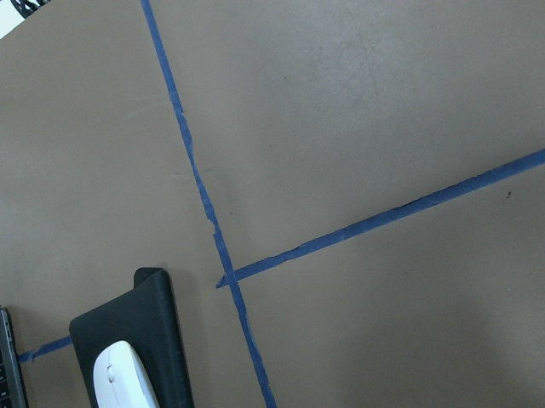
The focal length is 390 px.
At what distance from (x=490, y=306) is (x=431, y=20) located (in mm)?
236

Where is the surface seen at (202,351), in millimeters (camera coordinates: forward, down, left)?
(377, 143, 68)

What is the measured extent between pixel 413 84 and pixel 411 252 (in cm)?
14.1

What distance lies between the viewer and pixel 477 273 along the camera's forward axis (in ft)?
0.991

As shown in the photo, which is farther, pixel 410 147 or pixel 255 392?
pixel 255 392

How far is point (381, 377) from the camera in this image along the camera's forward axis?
0.320m

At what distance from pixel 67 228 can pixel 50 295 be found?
8.0 centimetres

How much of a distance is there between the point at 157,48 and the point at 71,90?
0.407 feet

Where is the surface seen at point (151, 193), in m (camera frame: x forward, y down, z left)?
(0.414, -0.010, 0.129)

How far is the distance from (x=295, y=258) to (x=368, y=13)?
228mm

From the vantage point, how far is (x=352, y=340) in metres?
0.330

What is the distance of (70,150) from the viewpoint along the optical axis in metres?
0.459

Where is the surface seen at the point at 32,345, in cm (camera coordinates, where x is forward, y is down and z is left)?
(45.4, 16.6, 27.9)

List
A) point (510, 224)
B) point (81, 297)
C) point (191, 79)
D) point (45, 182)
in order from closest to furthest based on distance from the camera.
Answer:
point (510, 224) → point (191, 79) → point (81, 297) → point (45, 182)

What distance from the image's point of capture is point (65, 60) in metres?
0.474

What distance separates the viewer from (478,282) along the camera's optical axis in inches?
11.86

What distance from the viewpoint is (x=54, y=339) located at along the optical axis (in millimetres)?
443

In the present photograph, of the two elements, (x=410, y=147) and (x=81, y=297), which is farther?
(x=81, y=297)

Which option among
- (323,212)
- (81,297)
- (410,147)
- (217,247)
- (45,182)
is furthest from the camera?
(45,182)

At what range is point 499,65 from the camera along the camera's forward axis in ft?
1.013

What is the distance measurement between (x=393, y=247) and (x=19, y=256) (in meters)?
0.433

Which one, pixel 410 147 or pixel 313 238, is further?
pixel 313 238

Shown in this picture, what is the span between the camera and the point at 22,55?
501 millimetres
